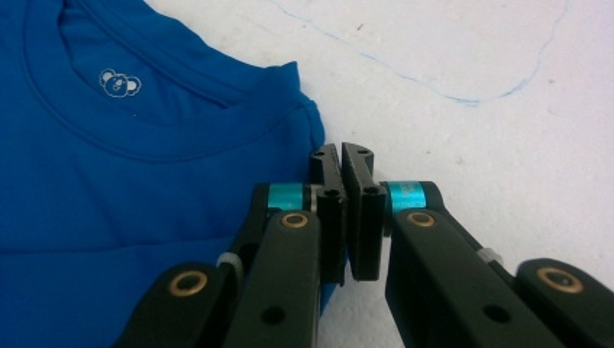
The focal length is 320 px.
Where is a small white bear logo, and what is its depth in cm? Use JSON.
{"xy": [119, 83], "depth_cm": 12.5}
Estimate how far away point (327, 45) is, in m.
0.141
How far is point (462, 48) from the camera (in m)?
0.142
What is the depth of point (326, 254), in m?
0.078
